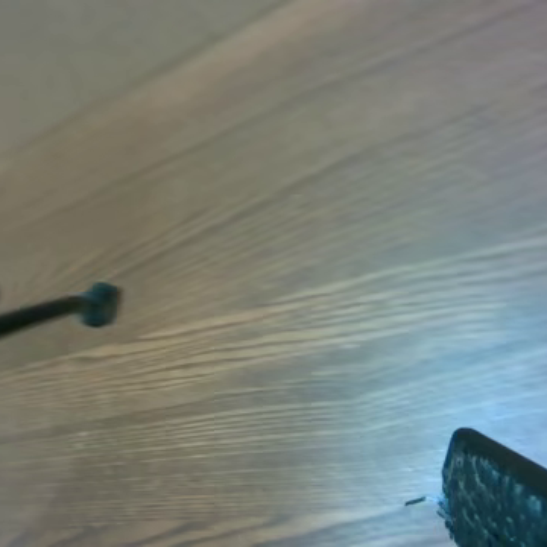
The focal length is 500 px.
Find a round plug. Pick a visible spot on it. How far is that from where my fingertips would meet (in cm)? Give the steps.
Where the fingertips would meet: pixel (209, 452), depth ≈ 9.5 cm
Round plug: pixel (98, 304), depth ≈ 52.3 cm
Forward = object depth - fingertip depth = 52.3 - 9.5 = 42.8 cm
Right of the fingertips ≈ -11.9 cm
Down from the fingertips ≈ 0.1 cm
Distance = √(forward² + right² + down²) = √(42.8² + (-11.9)² + 0.1²) = 44.4 cm
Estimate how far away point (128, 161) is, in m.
0.60
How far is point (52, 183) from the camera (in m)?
0.67
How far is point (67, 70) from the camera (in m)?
0.66
